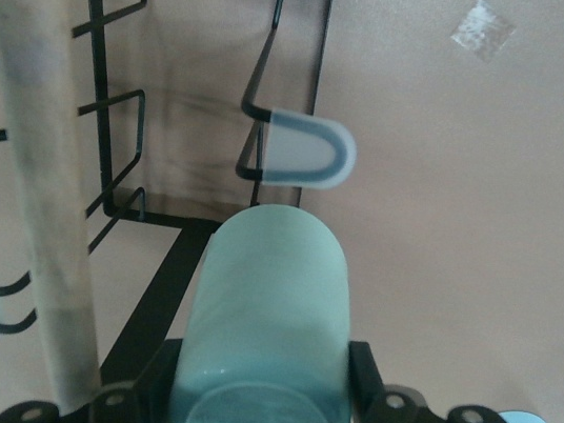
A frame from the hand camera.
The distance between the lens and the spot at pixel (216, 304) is 14 cm.
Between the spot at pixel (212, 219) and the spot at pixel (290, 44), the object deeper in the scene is the spot at pixel (212, 219).
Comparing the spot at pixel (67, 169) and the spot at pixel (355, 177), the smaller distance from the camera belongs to the spot at pixel (67, 169).
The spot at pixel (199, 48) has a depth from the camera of 24 cm.
